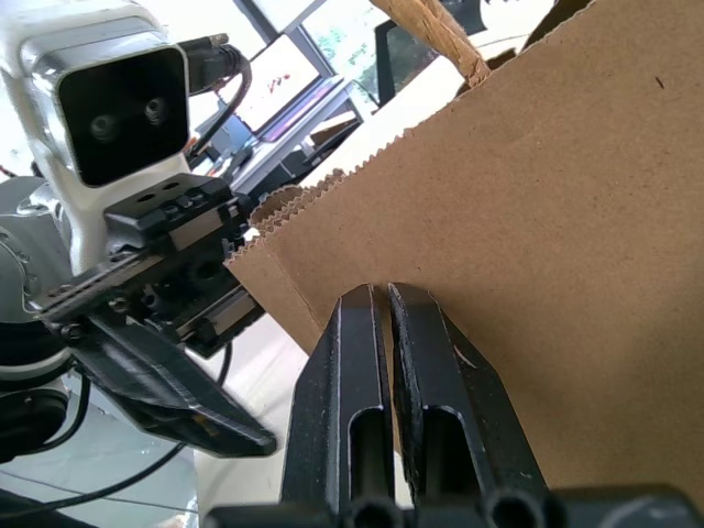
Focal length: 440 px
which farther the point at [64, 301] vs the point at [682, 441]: point at [64, 301]
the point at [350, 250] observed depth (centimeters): 9.9
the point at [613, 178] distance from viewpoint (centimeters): 8.2
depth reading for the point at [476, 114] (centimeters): 8.4
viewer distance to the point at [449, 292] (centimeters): 9.7
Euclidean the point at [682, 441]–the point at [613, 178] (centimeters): 5.9
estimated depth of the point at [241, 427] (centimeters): 8.5
